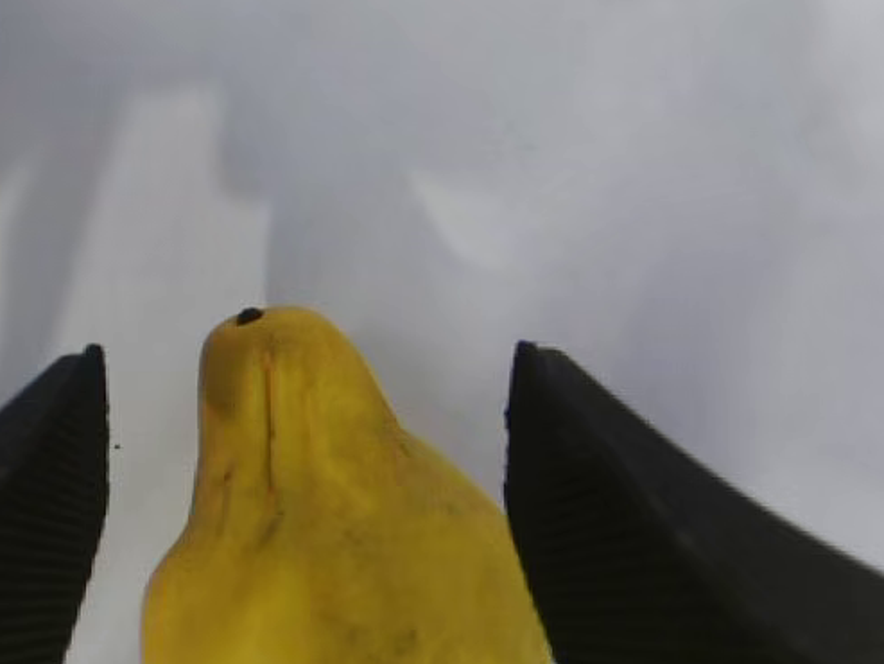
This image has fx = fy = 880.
* **TCP line-up move for the banana:** 0.5 cm right, 2.5 cm down
